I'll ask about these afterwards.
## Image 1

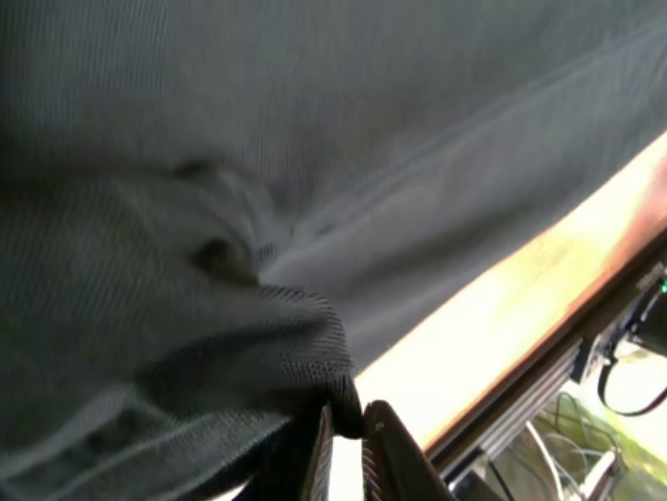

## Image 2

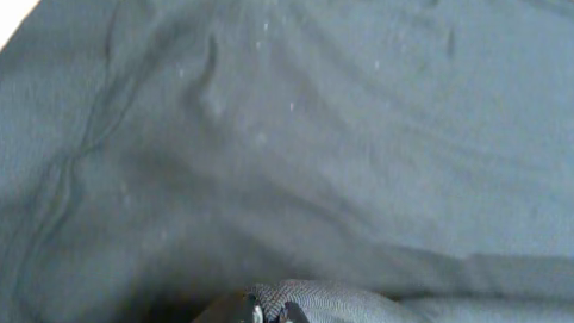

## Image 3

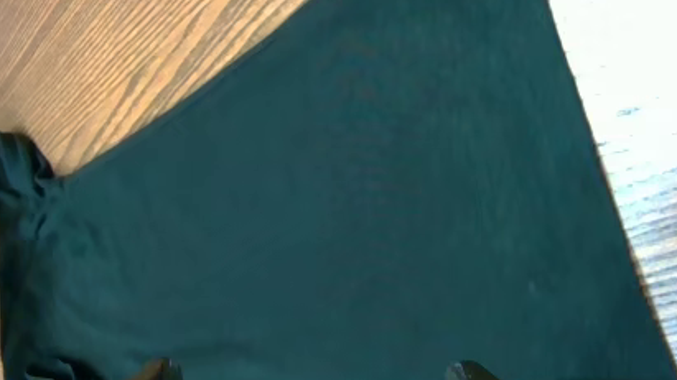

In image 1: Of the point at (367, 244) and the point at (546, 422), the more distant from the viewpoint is the point at (546, 422).
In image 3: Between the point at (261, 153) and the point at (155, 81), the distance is 4.0 inches.
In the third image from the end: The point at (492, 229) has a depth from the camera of 8.6 inches.
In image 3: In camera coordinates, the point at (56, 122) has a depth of 17.1 inches.
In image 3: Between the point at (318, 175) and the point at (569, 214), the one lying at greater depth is the point at (318, 175).
